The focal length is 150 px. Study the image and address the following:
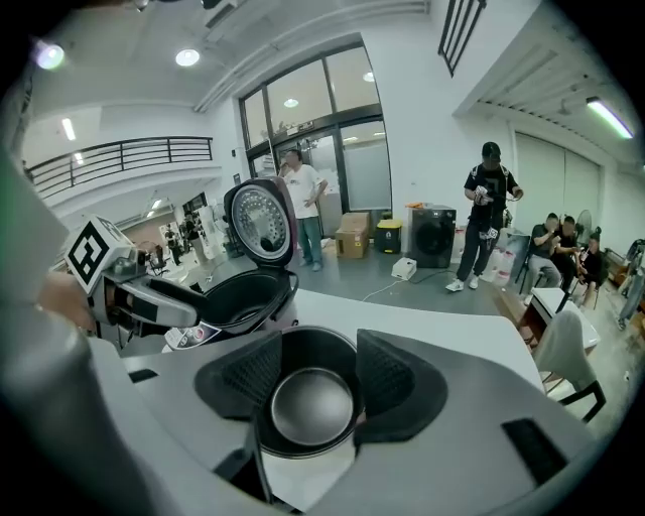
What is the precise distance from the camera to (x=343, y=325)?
0.471 m

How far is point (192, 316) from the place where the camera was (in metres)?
0.137

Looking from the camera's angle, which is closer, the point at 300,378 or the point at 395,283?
the point at 300,378

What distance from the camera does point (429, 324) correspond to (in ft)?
1.298

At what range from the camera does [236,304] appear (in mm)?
477

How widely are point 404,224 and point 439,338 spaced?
100.15 inches

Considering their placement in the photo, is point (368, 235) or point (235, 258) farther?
point (235, 258)

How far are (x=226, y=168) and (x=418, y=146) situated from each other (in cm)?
465.4

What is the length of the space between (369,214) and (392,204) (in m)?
0.476

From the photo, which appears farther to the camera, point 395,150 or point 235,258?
point 235,258

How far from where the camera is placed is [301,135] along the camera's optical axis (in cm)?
281.1

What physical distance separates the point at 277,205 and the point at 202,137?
5.440 metres

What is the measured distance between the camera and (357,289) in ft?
5.957

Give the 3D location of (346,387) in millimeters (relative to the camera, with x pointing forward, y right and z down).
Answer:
(283, 62, 306)

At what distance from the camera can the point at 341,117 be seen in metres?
2.342

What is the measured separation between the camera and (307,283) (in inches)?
84.31

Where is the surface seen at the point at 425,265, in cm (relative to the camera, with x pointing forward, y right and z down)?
(193.2, 153.2, 15.3)
